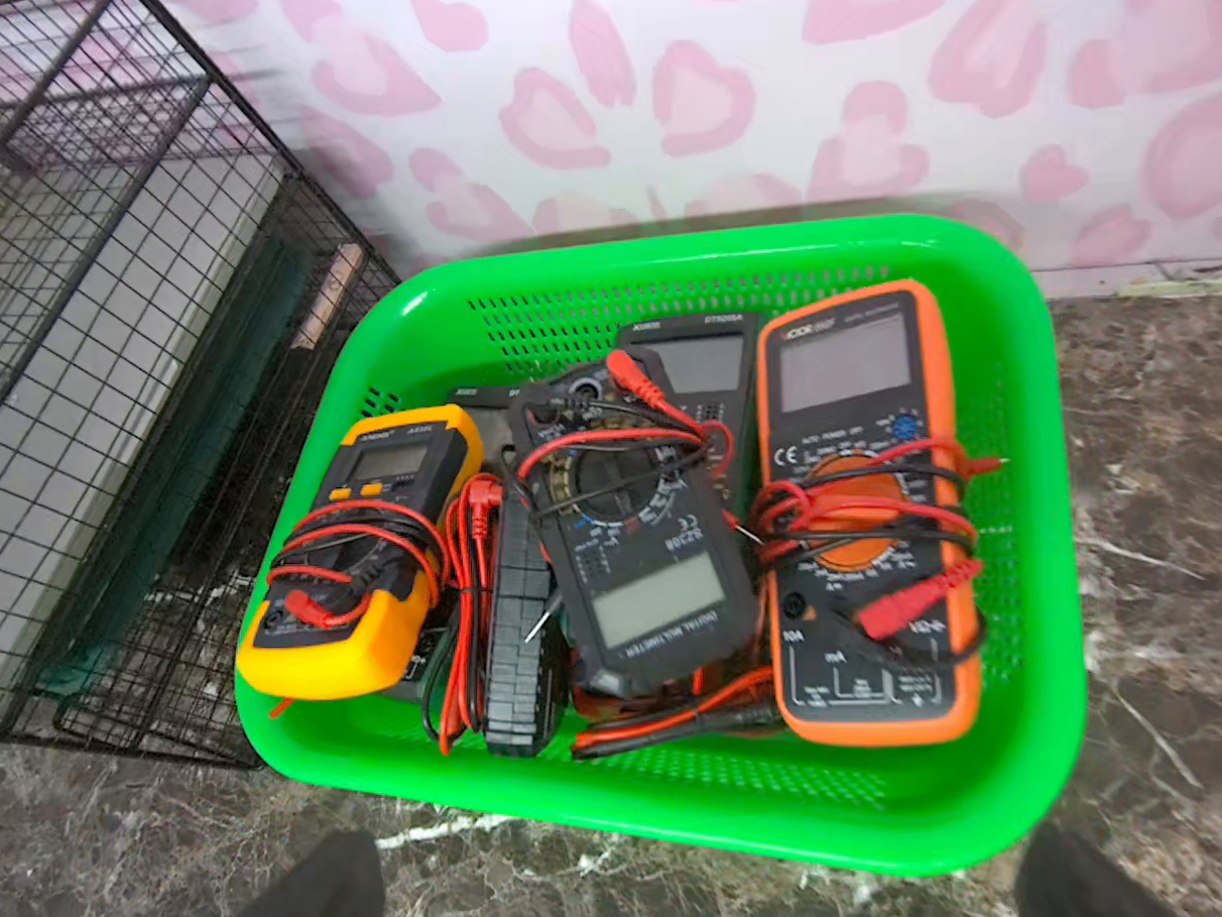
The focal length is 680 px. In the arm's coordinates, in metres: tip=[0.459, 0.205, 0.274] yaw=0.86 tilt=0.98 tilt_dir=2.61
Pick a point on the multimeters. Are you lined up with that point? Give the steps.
Multimeters: at (648, 559)
Spot straight below the gripper: (844, 876)
Gap right in the image: about -0.049 m
Gap up in the image: about 0.094 m
Image right, in the arm's axes = (cos(yaw), sin(yaw)) = (cos(0.86), sin(0.86)) = (0.652, 0.758)
Image up, in the arm's axes = (-sin(yaw), cos(yaw)) = (-0.758, 0.652)
Move = gap right * image right + gap up * image up = -0.049 * (0.652, 0.758) + 0.094 * (-0.758, 0.652) = (-0.103, 0.024) m
Target = tip + move = (0.459, 0.205) + (-0.103, 0.024) = (0.356, 0.229) m
Length of the move = sqrt((-0.103)^2 + 0.024^2) = 0.106 m
Lined up (within 0.02 m)? 0.106 >= 0.02, so no
